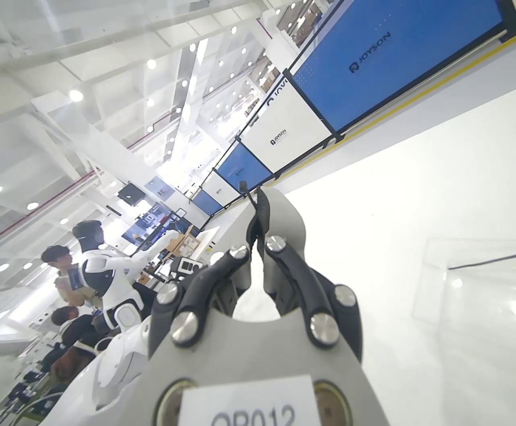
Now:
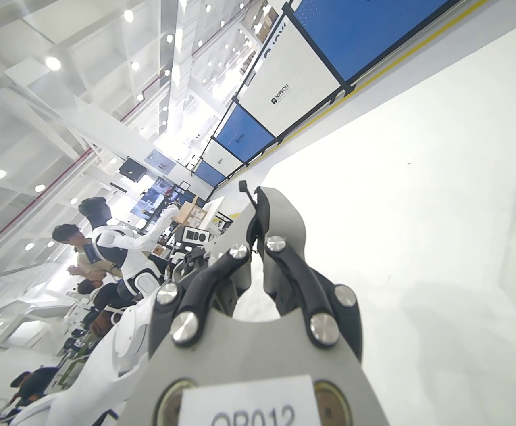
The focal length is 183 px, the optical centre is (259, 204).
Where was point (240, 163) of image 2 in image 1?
[238, 194]
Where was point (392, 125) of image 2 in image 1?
[364, 182]
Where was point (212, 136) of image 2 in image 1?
[213, 168]
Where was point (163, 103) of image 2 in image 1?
[170, 135]
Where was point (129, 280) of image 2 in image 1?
[108, 312]
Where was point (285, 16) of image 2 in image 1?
[285, 78]
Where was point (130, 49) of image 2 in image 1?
[147, 89]
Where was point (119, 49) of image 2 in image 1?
[138, 89]
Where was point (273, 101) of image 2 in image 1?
[272, 142]
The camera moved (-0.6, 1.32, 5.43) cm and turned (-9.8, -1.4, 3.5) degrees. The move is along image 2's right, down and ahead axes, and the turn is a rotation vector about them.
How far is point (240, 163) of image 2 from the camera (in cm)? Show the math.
Same point in image 1: (238, 194)
Lens distortion: small
Corrected for the turn = (238, 194) rotated by (9.8, 1.4, -3.5) degrees = (241, 163)
Shift in x = 241 - 240 = 1 px, too small to triangulate
Depth ~ 414.7 cm
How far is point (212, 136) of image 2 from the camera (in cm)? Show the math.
Same point in image 1: (213, 168)
Lens distortion: small
Corrected for the turn = (213, 168) rotated by (9.8, 1.4, -3.5) degrees = (212, 137)
Shift in y = 137 - 136 = 1 px, too small to triangulate
Depth ~ 377.8 cm
